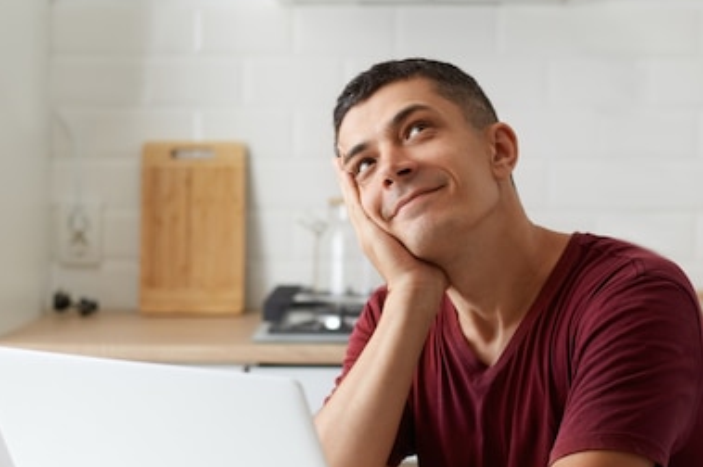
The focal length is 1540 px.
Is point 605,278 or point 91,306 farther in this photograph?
point 91,306

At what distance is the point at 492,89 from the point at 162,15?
752 millimetres

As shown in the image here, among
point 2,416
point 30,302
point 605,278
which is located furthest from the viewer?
point 30,302

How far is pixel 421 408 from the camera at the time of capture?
1.84 meters

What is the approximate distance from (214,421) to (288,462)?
0.07 metres

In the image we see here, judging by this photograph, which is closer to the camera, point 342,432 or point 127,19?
point 342,432

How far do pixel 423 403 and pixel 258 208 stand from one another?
166 centimetres

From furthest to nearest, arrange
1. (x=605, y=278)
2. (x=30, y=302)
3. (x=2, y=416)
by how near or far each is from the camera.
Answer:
1. (x=30, y=302)
2. (x=605, y=278)
3. (x=2, y=416)

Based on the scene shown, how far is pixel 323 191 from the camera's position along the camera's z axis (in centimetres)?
344

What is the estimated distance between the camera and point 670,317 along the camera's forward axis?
1653 millimetres

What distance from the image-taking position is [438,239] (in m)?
1.78

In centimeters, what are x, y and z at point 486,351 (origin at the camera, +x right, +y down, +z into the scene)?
(16, 14, 181)

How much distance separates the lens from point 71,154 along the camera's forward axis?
347cm

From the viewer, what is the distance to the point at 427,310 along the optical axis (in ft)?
5.80

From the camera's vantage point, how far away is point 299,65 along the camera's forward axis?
11.2ft

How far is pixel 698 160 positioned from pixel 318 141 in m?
0.85

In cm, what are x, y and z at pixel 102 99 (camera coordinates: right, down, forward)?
(-55, -30, 345)

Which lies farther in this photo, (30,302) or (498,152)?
(30,302)

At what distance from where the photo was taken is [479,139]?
1.84 metres

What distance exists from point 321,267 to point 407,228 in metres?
1.69

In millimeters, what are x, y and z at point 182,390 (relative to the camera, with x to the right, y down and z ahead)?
(-139, 129, 1267)

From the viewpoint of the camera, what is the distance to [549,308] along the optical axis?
175 centimetres

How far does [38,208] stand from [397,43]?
866mm
